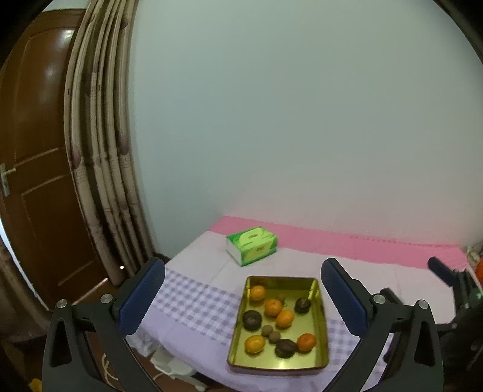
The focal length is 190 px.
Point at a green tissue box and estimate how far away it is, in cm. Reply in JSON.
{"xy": [252, 246], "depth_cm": 53.0}
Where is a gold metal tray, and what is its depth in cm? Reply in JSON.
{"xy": [322, 314], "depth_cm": 30.8}
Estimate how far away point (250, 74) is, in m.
0.576
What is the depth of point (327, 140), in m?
0.562
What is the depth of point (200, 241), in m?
0.665
